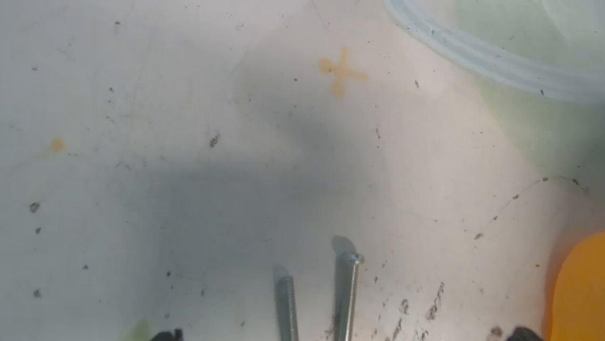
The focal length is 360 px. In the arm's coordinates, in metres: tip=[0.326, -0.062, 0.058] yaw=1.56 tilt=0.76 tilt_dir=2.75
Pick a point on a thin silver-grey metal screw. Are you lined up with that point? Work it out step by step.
Thin silver-grey metal screw: at (351, 259)
Spot straight below the gripper: (300, 296)
Offset right in the image ~ 0.021 m
Offset up in the image ~ 0.012 m
Image right, in the arm's axes = (cos(yaw), sin(yaw)) = (cos(1.56), sin(1.56)) = (0.011, 1.000)
Image up, in the arm's axes = (-sin(yaw), cos(yaw)) = (-1.000, 0.011)
Move = offset right * image right + offset up * image up = 0.021 * (0.011, 1.000) + 0.012 * (-1.000, 0.011) = (-0.012, 0.021) m
Target = tip + move = (0.326, -0.062) + (-0.012, 0.021) = (0.314, -0.041) m
Length of the move = sqrt((-0.012)**2 + 0.021**2) = 0.024 m
Lined up (within 0.02 m)? 0.024 >= 0.02, so no
